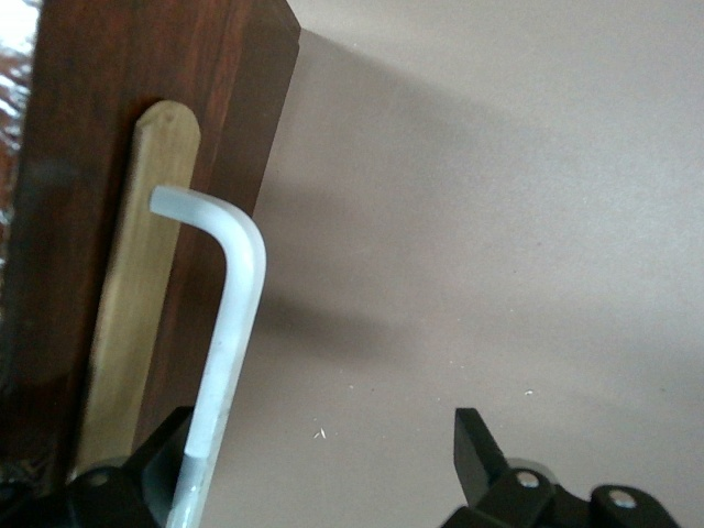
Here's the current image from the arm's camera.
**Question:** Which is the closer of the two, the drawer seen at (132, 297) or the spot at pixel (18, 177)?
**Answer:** spot at pixel (18, 177)

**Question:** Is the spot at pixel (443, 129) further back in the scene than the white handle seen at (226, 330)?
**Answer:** yes

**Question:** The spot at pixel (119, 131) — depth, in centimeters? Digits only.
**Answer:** 11

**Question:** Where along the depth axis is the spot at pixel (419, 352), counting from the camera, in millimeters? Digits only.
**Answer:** 267

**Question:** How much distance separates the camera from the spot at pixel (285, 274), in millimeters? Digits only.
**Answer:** 270

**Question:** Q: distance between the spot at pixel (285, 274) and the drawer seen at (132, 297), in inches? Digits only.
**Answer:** 6

